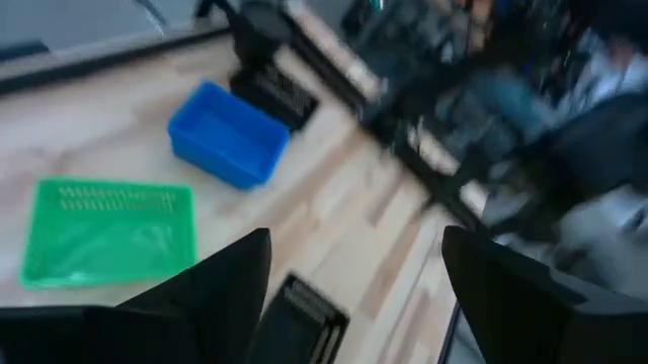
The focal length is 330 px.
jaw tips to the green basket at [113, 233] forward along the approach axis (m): 0.26
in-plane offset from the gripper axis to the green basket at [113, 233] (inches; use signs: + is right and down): [-11, 5]
